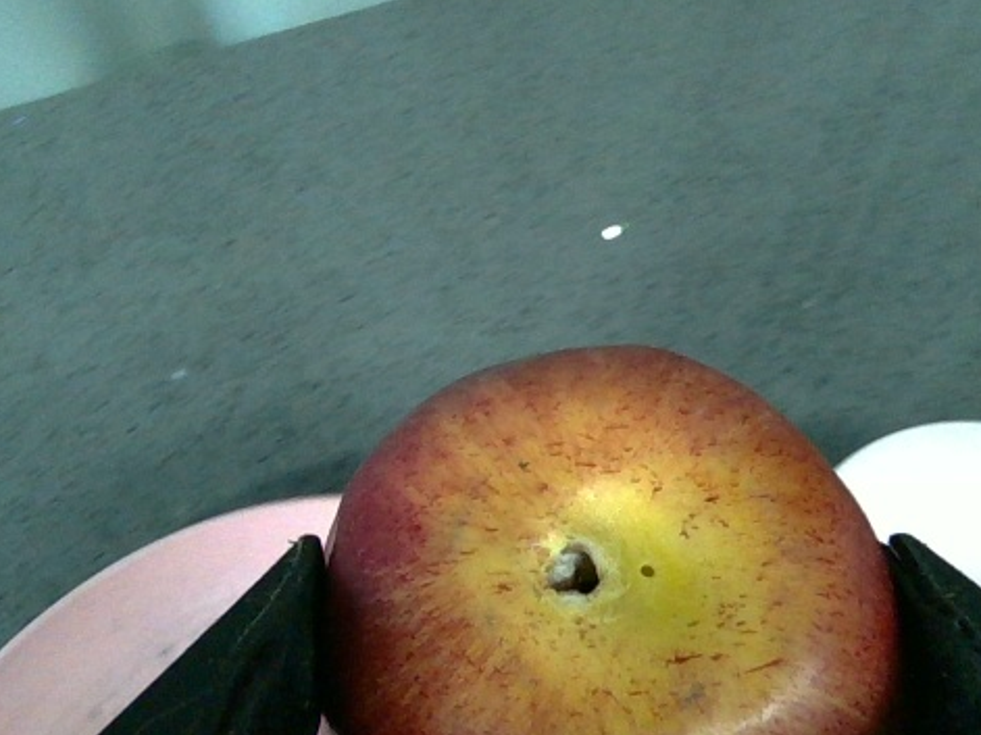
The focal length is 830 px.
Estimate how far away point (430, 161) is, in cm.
36.8
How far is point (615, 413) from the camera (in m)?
0.09
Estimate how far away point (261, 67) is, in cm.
40.4
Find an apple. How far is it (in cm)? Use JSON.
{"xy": [611, 615], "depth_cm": 8.2}
